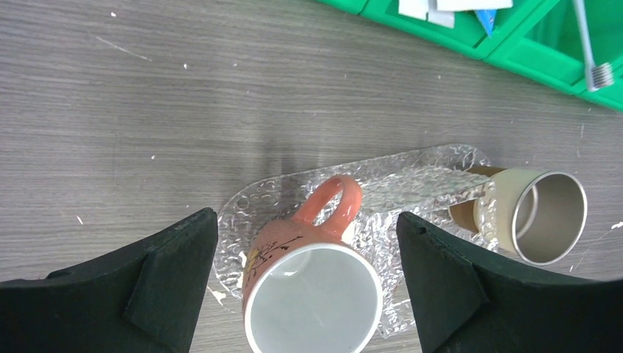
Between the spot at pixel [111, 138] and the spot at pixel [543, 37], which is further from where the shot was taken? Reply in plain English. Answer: Farther: the spot at pixel [543, 37]
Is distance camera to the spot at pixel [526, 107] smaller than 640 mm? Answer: yes
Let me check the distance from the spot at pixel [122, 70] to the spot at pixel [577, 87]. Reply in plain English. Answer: About 401 mm apart.
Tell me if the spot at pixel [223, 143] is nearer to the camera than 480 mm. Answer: yes
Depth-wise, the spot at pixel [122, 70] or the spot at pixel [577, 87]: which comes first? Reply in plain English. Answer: The nearer one is the spot at pixel [122, 70].
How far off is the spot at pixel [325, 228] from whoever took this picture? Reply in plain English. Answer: 198 mm, roughly.
